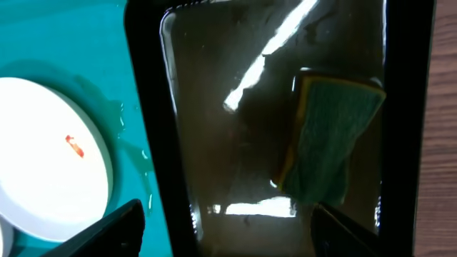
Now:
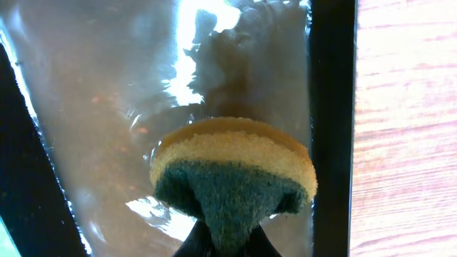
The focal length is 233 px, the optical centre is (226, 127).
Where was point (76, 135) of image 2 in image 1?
[197, 130]
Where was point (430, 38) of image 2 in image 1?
out of view
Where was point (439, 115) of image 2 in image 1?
out of view
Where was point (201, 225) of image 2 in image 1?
on the gripper
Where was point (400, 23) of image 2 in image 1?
out of view
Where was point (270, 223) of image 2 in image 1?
hidden
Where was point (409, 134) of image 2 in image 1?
out of view
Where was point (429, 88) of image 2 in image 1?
out of view
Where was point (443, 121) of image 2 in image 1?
out of view
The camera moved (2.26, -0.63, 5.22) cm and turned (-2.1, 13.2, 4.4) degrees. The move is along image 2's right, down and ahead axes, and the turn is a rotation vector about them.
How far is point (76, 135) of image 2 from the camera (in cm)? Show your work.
Same point in image 1: (197, 130)
Lens distortion: small
Without the rotation = (197, 130) rotated by (2.1, -13.2, -4.4) degrees = (140, 126)
Parallax in x = 140 - 76 = 64 px
Pixels from centre = 140 - 226 = -86 px
Depth = (focal length · move right - pixels from centre · move ahead) / parallax = (233 · 2.26 - (-86) · 5.22) / 64 = (526.58 - (-448.92)) / 64 = 975.5 / 64 = 15.2 cm
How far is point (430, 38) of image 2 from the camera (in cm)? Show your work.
Same point in image 1: out of view, so can't triangulate
Depth ≈ 13.9 cm
